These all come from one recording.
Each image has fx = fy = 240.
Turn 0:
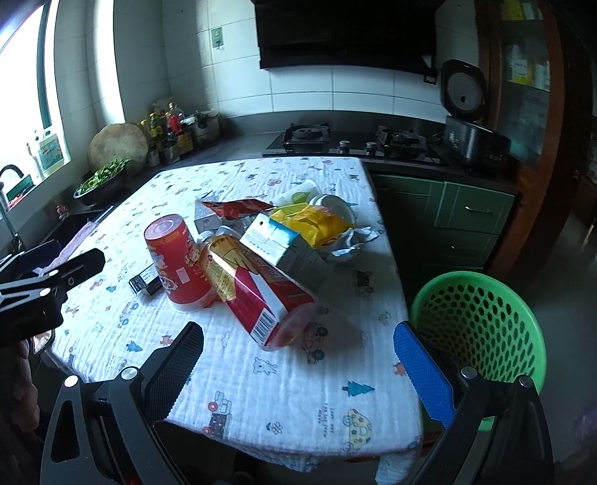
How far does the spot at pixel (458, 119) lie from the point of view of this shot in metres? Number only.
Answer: 0.746
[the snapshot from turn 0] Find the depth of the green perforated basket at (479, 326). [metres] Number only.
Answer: 0.350
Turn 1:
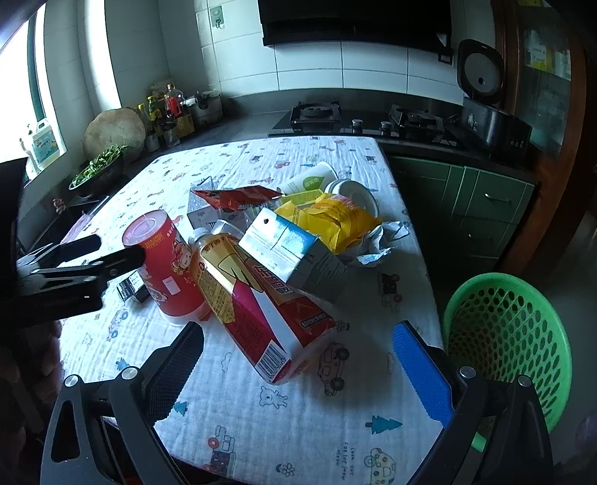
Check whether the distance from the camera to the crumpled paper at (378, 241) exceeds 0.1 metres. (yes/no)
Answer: yes
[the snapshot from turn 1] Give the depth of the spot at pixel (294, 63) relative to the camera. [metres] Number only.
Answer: 0.935
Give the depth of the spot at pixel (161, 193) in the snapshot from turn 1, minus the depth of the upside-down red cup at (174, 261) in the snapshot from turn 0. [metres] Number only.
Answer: 0.252
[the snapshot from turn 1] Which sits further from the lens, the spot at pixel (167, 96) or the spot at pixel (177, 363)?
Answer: spot at pixel (167, 96)
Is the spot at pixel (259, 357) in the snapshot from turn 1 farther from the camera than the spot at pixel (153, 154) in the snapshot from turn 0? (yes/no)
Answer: no
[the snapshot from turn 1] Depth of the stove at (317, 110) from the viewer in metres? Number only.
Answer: 0.853
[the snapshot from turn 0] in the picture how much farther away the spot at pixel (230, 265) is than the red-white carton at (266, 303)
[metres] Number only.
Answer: 0.035
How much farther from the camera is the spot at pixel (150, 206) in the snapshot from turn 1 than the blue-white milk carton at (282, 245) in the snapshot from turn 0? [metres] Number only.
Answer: 0.235
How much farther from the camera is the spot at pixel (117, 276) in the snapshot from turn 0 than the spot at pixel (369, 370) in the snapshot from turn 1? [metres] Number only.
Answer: 0.163
